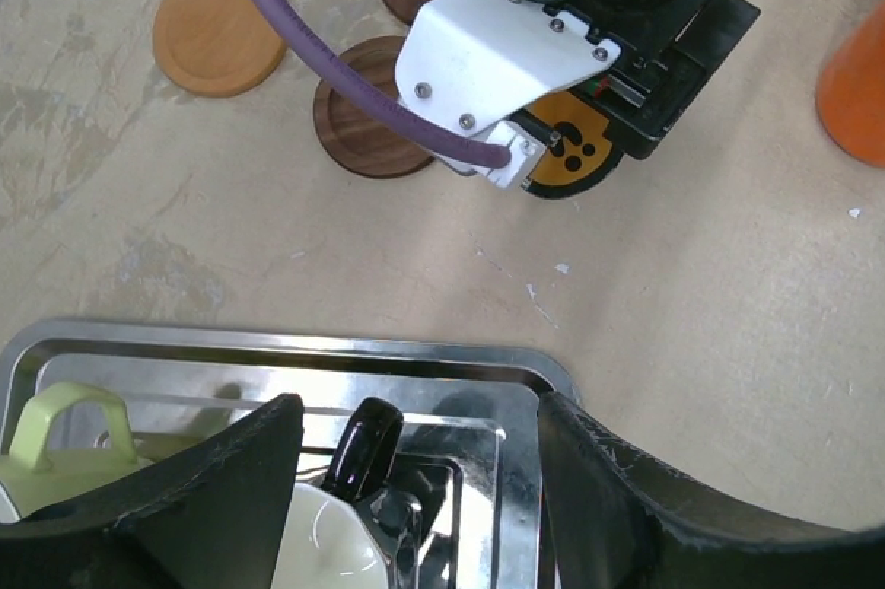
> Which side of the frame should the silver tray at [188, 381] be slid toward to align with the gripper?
right
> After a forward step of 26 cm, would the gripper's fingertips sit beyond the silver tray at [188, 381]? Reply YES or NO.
YES
